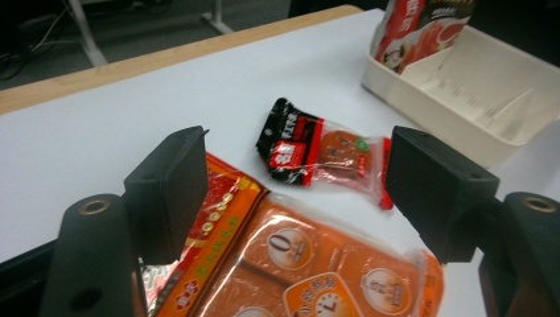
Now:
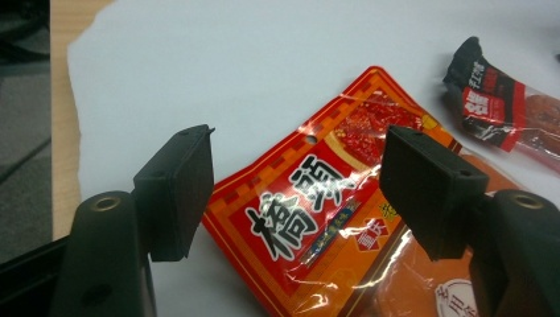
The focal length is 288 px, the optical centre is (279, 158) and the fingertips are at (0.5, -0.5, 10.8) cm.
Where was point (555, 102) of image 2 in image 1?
[343, 135]
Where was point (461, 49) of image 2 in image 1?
[273, 110]
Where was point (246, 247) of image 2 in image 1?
out of view
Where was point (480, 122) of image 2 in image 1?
[284, 170]
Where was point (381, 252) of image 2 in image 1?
[191, 307]
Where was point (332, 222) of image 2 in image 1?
[161, 294]
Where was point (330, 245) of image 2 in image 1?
[158, 312]
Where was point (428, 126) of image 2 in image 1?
[242, 187]
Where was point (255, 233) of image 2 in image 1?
out of view
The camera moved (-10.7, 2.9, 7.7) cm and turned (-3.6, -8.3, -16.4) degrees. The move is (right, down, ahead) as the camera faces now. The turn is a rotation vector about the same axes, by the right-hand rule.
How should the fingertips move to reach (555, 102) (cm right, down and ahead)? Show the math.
Match in image 1: (343, 135)
Lens distortion: small
Without the rotation = (343, 135) rotated by (3.6, 8.3, 16.4) degrees = (395, 142)
Disparity in x = 395 - 555 = -160 px
Pixels from centre = 395 - 279 = 116 px
Depth = (focal length · move right - pixels from centre · move ahead) / disparity = (288 · (-10.7) - 116 · 7.7) / (-160) = (-3081.6 - 893.2) / (-160) = -3974.8 / (-160) = 24.8 cm
Right of the camera ≈ 24.0 cm
Down from the camera ≈ -4.9 cm
From the fingertips = (right, down, depth) - fingertips = (24.0, -4.9, 24.8) - (0.5, -0.5, 10.8) = (23.5, -4.4, 14.0) cm
Between the fingers? no
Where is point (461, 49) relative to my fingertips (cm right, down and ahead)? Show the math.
Match in image 1: (273, 110)
Lens distortion: small
Without the rotation = (273, 110) rotated by (3.6, 8.3, 16.4) degrees = (331, 97)
Disparity in x = 331 - 461 = -130 px
Pixels from centre = 331 - 279 = 52 px
Depth = (focal length · move right - pixels from centre · move ahead) / disparity = (288 · (-10.7) - 52 · 7.7) / (-130) = (-3081.6 - 400.4) / (-130) = -3482 / (-130) = 26.8 cm
Right of the camera ≈ 17.1 cm
Down from the camera ≈ -10.3 cm
From the fingertips = (right, down, depth) - fingertips = (17.1, -10.3, 26.8) - (0.5, -0.5, 10.8) = (16.6, -9.8, 16.0) cm
Between the fingers? no
